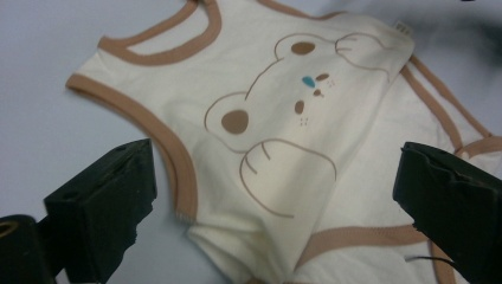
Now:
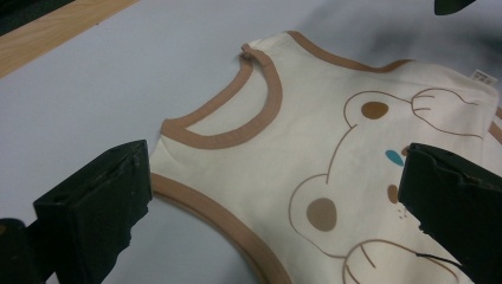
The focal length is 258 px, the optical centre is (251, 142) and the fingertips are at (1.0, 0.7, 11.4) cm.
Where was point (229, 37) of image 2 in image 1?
out of view
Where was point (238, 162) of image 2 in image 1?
[167, 77]
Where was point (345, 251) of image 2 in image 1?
[247, 147]
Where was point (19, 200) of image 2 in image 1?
out of view
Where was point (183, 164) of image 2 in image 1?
[115, 73]
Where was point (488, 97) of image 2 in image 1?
[404, 45]
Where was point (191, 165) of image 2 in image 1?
[122, 75]
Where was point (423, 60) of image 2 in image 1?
[355, 12]
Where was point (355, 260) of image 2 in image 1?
[254, 154]
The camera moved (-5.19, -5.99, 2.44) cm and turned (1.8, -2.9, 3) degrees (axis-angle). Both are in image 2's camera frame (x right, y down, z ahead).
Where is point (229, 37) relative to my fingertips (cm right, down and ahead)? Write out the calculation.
Same point in image 1: out of view, so can't triangulate
Estimated depth ≈ 27.7 cm
Right of the camera = (x − centre x) × depth ÷ focal length = (229 − 251) × 27.7 ÷ 258 = -2.4 cm
Down from the camera = (y − centre y) × depth ÷ focal length = (37 − 142) × 27.7 ÷ 258 = -11.3 cm
From the fingertips = (right, down, depth) − fingertips = (-2.4, -11.3, 27.7) − (1.0, 0.7, 11.4) = (-3.4, -12.0, 16.3) cm
Between the fingers? no
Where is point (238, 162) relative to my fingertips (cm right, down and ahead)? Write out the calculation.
Same point in image 1: (167, 77)
Lens distortion: small
Corrected for the turn = (167, 77) rotated by (-1.8, 2.9, -3) degrees = (179, 91)
Parallax in y = 91 − 162 = -71 px
Pixels from centre = 91 − 142 = -51 px
Depth = (focal length × move down − pixels from centre × move ahead) ÷ parallax = (258 × (-5.99) − (-51) × 2.44) ÷ (-71) = (-1545.42 − (-124.44)) ÷ (-71) = -1420.98 ÷ (-71) = 20.0 cm
Right of the camera = (x − centre x) × depth ÷ focal length = (238 − 251) × 20.0 ÷ 258 = -1.0 cm
Down from the camera = (y − centre y) × depth ÷ focal length = (162 − 142) × 20.0 ÷ 258 = 1.6 cm
From the fingertips = (right, down, depth) − fingertips = (-1.0, 1.6, 20.0) − (1.0, 0.7, 11.4) = (-2.0, 0.9, 8.6) cm
Between the fingers? no
